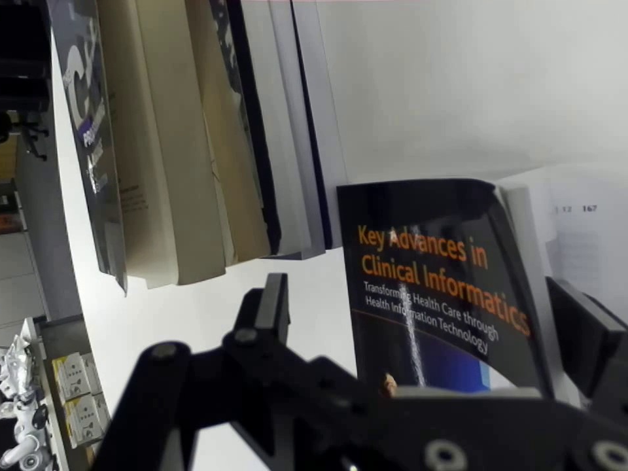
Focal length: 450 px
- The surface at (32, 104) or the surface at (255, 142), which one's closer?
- the surface at (255, 142)
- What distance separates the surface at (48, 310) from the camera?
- around 6.50 m
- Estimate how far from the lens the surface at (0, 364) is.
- around 2.22 m
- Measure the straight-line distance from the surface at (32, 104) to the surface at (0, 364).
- around 3.18 m
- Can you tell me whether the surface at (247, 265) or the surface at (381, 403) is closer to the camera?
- the surface at (381, 403)
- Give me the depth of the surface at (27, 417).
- around 2.00 m
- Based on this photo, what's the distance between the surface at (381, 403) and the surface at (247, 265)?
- around 0.30 m
